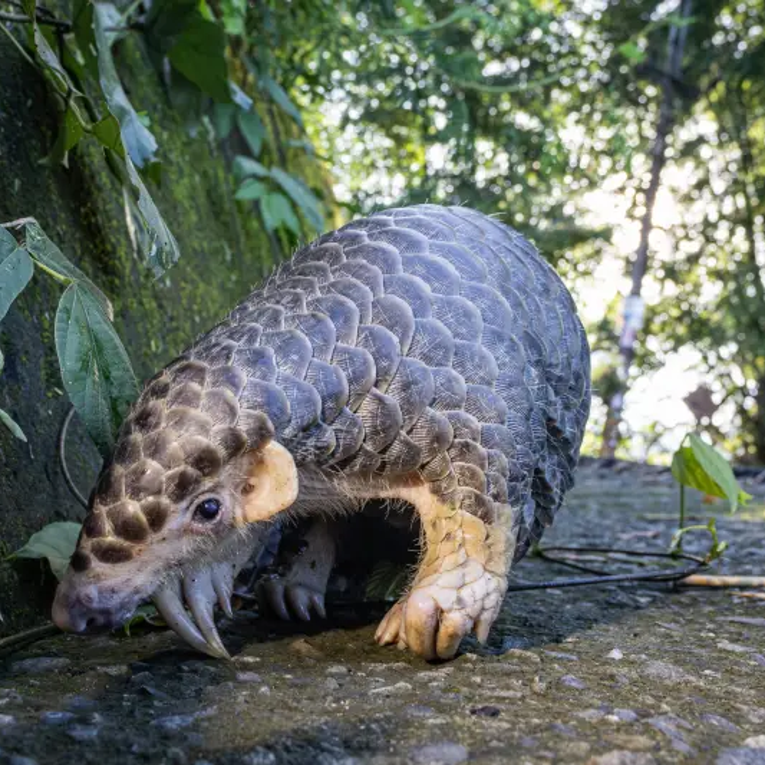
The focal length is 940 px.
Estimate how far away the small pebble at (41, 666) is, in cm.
32.8
